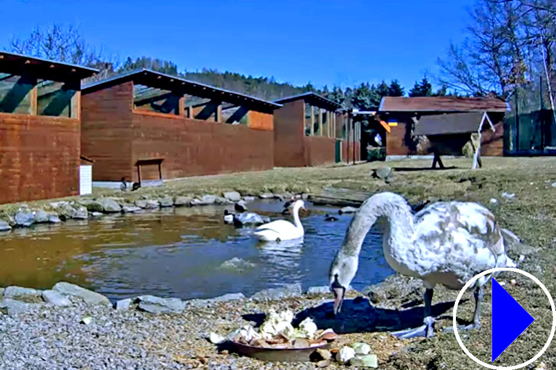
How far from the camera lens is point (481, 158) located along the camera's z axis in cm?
3206

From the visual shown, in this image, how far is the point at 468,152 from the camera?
25.8 m

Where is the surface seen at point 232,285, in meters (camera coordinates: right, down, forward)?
(-0.61, 1.34, 8.32)

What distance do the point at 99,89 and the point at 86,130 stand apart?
1.64 metres

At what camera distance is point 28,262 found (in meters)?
10.1

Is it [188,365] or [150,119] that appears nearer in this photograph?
[188,365]

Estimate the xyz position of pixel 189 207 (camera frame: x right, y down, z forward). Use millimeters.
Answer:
(-2625, 676, 18469)

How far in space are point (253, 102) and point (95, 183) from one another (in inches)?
470

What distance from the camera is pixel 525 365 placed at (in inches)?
152

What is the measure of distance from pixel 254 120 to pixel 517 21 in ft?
47.1

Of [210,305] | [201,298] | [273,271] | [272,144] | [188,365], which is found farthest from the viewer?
[272,144]

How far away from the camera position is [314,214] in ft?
54.8

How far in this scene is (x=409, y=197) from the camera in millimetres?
17062

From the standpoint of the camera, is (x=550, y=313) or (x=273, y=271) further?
(x=273, y=271)

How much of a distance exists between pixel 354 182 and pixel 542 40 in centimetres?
940

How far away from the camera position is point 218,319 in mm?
5746

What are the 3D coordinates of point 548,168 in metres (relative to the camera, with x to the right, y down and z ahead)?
(9.38, -0.59, 21.66)

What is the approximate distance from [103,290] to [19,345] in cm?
331

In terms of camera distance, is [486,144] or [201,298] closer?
[201,298]

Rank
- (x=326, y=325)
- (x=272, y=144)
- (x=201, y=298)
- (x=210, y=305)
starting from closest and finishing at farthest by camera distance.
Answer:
1. (x=326, y=325)
2. (x=210, y=305)
3. (x=201, y=298)
4. (x=272, y=144)

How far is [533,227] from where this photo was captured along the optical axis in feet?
31.3

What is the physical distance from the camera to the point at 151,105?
2464 cm

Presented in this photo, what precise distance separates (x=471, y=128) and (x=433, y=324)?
22.1 m
